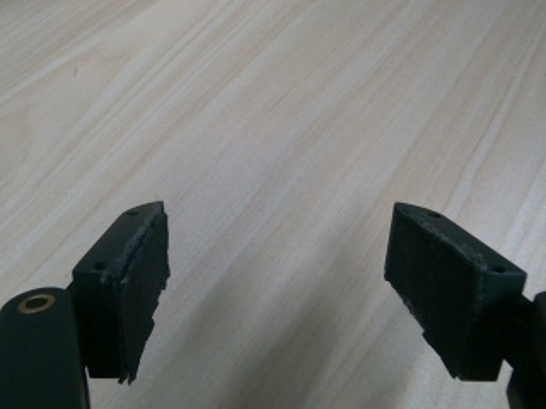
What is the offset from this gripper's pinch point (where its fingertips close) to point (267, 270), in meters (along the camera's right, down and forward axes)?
(-0.004, 0.016, 0.021)

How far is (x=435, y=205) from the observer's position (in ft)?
0.49

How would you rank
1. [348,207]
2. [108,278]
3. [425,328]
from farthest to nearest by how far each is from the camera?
[348,207] > [425,328] > [108,278]

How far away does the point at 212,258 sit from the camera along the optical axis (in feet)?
0.45

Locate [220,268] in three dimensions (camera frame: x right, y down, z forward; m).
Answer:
(-0.019, 0.023, 0.134)

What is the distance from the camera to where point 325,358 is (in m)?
0.12

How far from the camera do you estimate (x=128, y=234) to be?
0.08 metres

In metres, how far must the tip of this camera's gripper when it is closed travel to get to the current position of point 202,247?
0.04

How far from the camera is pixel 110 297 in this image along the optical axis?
0.212 feet

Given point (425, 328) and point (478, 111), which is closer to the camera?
point (425, 328)

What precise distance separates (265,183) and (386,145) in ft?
0.18

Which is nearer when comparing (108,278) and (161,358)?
(108,278)

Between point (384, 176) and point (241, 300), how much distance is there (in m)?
0.08

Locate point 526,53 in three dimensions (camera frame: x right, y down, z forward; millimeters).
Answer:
(119, -71, 183)

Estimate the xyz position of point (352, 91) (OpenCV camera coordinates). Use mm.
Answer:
(35, -51, 170)

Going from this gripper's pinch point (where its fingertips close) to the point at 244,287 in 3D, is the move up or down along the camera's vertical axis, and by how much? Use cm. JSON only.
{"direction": "down", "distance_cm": 2.2}

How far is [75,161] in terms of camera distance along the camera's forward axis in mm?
149

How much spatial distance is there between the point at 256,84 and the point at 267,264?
85 mm

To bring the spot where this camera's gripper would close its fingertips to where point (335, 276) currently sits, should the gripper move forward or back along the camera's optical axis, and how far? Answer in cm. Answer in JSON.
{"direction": "forward", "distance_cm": 2.1}

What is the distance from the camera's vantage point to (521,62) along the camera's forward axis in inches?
7.13

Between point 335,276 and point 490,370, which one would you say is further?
point 335,276

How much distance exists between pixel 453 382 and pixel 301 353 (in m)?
0.05

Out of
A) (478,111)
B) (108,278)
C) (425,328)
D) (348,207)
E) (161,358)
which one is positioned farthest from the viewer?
(478,111)

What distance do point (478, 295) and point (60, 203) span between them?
142 mm

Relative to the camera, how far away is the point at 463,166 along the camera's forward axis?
15.6 cm

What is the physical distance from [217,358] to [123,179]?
0.259ft

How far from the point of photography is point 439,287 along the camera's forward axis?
8.1 cm
